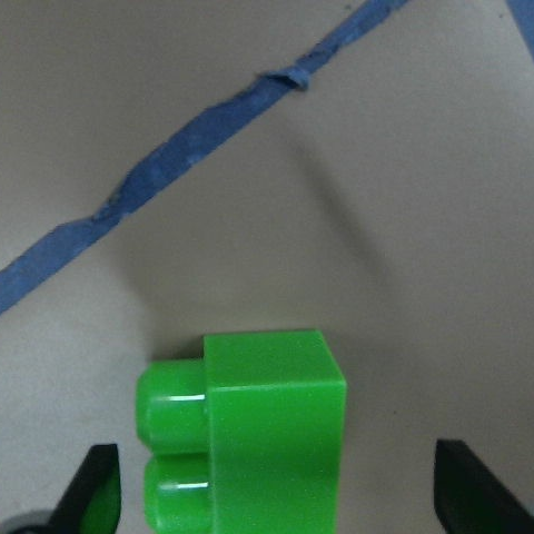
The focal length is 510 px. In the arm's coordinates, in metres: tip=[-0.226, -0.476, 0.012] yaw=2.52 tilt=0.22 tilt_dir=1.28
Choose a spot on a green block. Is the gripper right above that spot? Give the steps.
Green block: pixel (245, 435)
Going straight down, the gripper lands at: (275, 456)
Error right in the picture ≈ -0.011 m
Error up in the picture ≈ 0.018 m
Picture right, in the arm's axes = (cos(yaw), sin(yaw)) = (cos(2.52), sin(2.52)) = (-0.813, 0.582)
Picture up, in the arm's axes = (-sin(yaw), cos(yaw)) = (-0.582, -0.813)
Move = error right × picture right + error up × picture up = -0.011 × (-0.813, 0.582) + 0.018 × (-0.582, -0.813) = (-0.002, -0.021) m
Target = tip + move = (-0.226, -0.476) + (-0.002, -0.021) = (-0.228, -0.497) m
Distance to move = √((-0.002)² + (-0.021)²) = 0.021 m
Lined up (within 0.02 m)? 0.021 ≥ 0.02, so no
